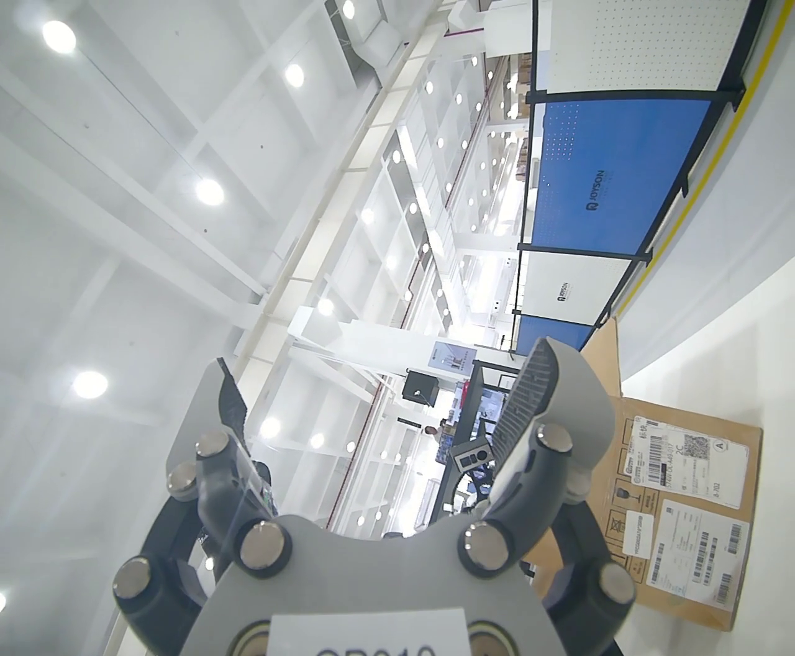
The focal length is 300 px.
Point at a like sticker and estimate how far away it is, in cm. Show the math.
Pixel: (369, 634)
Endpoints: (270, 631), (467, 631)
Apparent size = 467 - 270 = 197 px
Actual size ≈ 3.3 cm
Distance from the camera = focal length × actual size / apparent size = 300 × 3.3 / 197 = 5.0 cm
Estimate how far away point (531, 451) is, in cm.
7.0
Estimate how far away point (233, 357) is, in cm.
466.3
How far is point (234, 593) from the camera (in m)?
0.054
